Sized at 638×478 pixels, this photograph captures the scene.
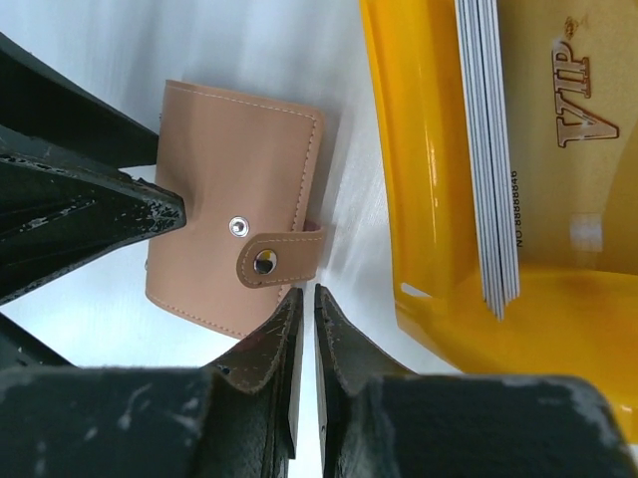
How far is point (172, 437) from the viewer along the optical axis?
0.099 ft

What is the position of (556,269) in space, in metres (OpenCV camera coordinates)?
(0.072, 0.008, 0.118)

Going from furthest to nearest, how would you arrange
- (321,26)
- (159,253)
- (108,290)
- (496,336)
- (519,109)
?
(108,290) → (159,253) → (321,26) → (519,109) → (496,336)

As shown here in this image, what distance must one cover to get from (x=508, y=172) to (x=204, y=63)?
0.484 ft

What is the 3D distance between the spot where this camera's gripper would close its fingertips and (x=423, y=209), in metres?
0.058

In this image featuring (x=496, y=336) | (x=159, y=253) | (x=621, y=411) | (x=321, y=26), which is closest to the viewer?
(x=621, y=411)

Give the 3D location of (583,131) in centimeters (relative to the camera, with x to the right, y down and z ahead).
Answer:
(7.1, -3.0, 10.4)

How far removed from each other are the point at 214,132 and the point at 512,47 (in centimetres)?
11.2

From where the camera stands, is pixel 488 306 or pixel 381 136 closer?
pixel 488 306

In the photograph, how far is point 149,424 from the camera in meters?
0.031

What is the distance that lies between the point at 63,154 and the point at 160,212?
39 mm

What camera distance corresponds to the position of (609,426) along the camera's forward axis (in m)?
0.031

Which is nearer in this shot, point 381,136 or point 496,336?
point 496,336

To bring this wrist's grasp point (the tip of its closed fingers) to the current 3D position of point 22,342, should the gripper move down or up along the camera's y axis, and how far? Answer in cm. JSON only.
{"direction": "down", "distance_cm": 5.3}

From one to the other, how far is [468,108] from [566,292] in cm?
6.4

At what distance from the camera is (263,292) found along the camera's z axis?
168 millimetres

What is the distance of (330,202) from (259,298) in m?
0.051

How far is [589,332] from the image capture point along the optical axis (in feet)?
0.294

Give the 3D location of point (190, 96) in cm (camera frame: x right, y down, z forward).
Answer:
(-5.4, -6.2, 16.4)

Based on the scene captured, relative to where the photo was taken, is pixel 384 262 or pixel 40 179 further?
pixel 384 262

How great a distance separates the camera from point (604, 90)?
0.098 meters

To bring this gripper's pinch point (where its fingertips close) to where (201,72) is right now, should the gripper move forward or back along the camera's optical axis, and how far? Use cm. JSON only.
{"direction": "forward", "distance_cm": 3.1}

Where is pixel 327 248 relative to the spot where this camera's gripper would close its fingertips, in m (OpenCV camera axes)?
(0.007, -0.017, 0.023)

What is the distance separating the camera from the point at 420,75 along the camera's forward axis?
0.104 m

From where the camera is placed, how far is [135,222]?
5.90 inches

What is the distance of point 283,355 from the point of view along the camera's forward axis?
8.6 centimetres

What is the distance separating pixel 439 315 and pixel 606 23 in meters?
0.085
